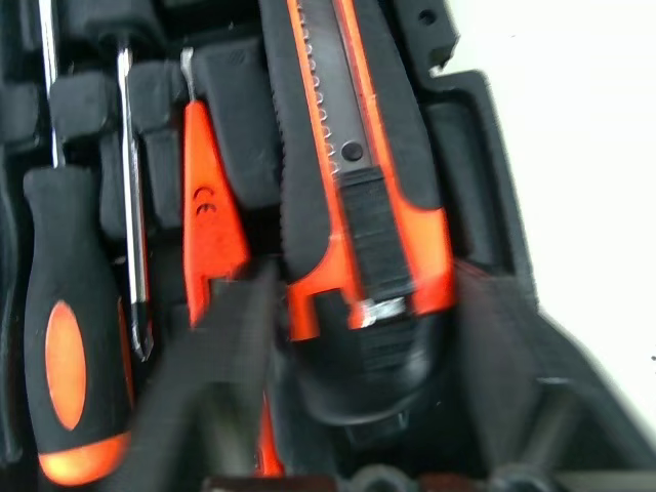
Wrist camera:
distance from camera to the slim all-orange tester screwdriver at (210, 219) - 109 millimeters
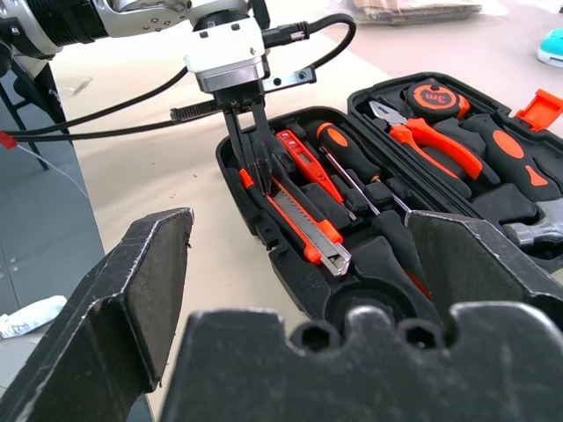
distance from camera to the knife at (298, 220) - 268 millimeters
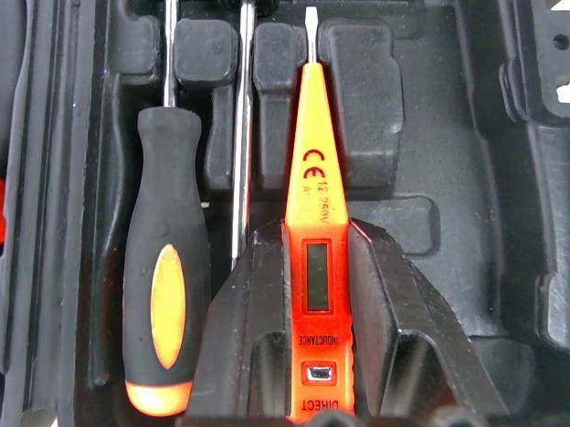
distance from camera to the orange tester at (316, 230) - 93 millimeters
